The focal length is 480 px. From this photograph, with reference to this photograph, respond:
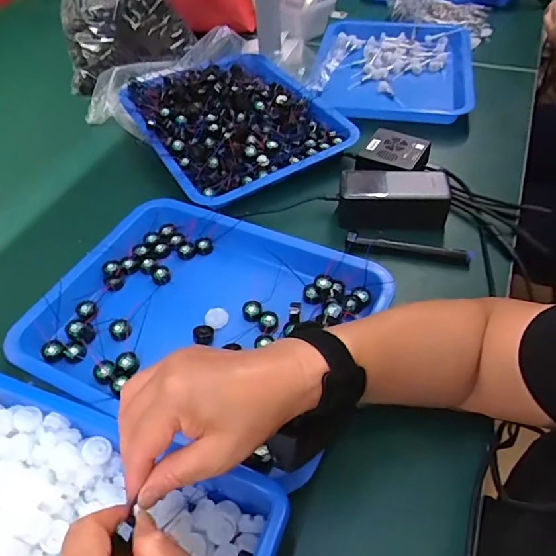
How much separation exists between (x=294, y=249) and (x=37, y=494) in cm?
33.3

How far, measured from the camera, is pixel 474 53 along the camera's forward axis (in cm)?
94.1

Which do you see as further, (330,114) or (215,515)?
(330,114)

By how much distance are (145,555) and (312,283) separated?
0.329m

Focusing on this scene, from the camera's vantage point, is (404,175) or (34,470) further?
(404,175)

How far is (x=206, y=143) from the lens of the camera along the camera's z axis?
0.656 meters

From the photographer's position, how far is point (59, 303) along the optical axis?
19.54 inches

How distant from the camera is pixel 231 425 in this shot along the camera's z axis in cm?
27.5

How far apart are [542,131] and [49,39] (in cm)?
113.4

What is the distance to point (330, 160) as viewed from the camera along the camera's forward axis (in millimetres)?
665

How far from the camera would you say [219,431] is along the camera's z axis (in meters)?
0.275

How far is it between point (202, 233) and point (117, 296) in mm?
124

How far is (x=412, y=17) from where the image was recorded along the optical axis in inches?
39.66

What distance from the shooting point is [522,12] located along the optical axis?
110.5cm

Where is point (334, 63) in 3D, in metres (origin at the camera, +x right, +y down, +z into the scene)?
(0.094, -0.357, 0.797)

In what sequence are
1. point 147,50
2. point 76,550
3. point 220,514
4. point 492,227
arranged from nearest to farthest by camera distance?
point 76,550 < point 220,514 < point 492,227 < point 147,50

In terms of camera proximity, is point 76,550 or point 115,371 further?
point 115,371

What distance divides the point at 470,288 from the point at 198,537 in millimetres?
389

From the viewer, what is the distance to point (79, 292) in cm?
51.4

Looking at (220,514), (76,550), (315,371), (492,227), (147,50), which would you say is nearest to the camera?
(76,550)

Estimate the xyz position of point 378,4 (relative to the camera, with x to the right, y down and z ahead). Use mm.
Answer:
(234, -632, 1108)

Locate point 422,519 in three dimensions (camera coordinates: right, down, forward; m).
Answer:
(0.120, 0.200, 0.396)

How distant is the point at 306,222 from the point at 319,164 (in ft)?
0.294
